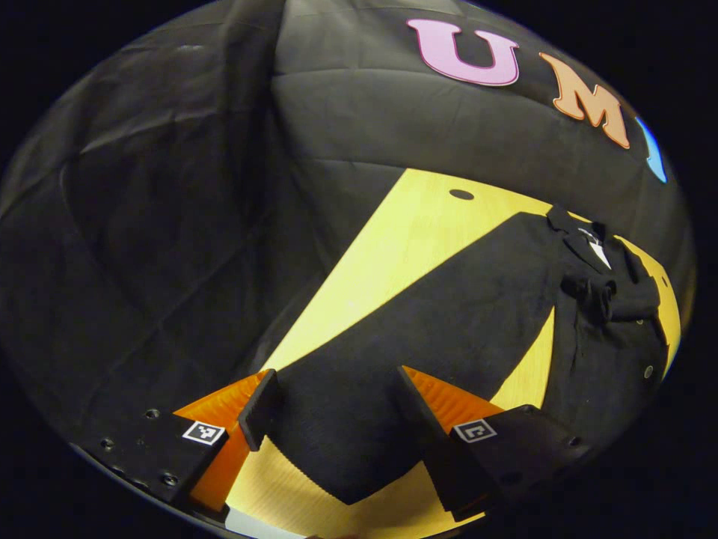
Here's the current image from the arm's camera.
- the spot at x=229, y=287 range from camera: 52cm
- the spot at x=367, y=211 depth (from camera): 72cm
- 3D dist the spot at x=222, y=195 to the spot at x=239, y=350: 46cm
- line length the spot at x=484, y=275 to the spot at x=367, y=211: 54cm
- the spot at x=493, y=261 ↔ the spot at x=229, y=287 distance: 55cm
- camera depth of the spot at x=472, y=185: 45cm
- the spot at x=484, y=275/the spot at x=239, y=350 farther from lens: the spot at x=239, y=350
